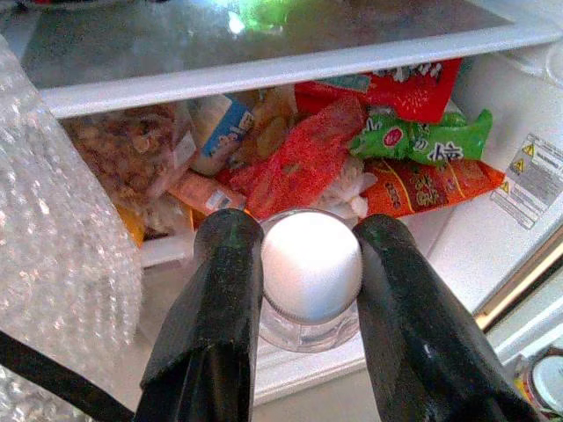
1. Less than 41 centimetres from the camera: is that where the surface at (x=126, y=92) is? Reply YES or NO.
YES
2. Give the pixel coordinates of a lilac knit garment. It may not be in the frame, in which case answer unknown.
unknown
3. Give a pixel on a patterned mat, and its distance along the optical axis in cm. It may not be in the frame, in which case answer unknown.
unknown
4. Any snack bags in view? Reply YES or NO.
YES
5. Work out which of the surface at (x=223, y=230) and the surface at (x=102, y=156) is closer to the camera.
The surface at (x=223, y=230) is nearer.
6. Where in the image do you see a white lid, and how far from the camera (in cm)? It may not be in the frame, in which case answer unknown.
(x=310, y=265), 9 centimetres
